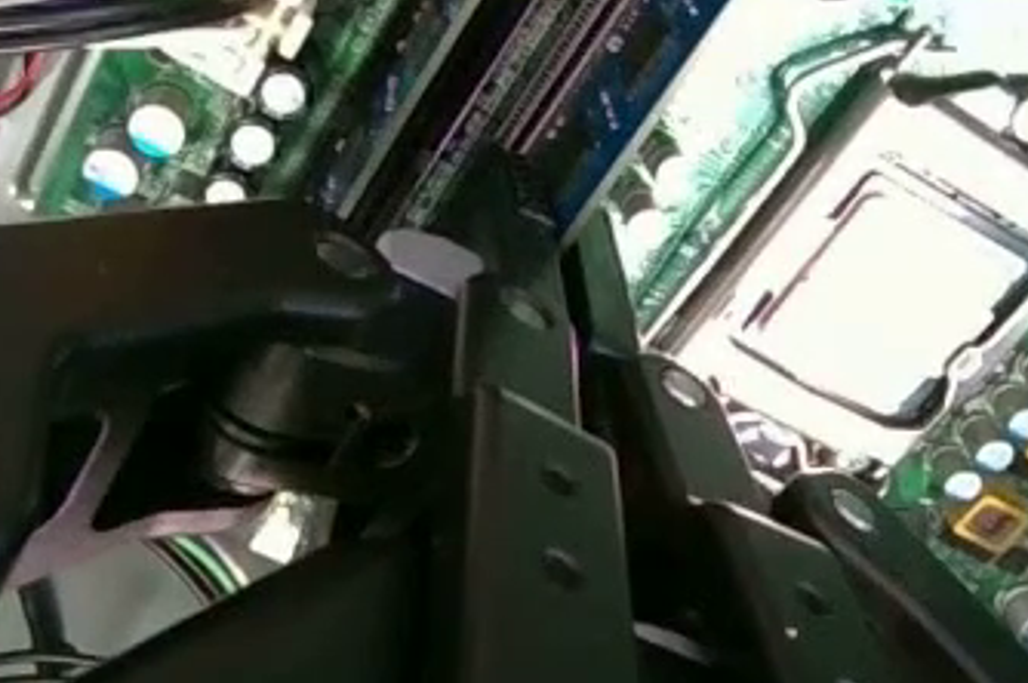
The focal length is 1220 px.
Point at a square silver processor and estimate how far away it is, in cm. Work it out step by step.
Pixel: (921, 238)
Endpoints: (770, 416), (1005, 139)
Size in the image = sqrt((1005 - 770)^2 + (416 - 139)^2) = 363 px
Actual size ≈ 5.4 cm
Distance from the camera = focal length * actual size / size in the image = 1220 * 5.4 / 363 = 18.1 cm
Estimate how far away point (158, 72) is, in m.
0.168
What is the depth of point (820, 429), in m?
0.196
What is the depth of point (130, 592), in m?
0.234
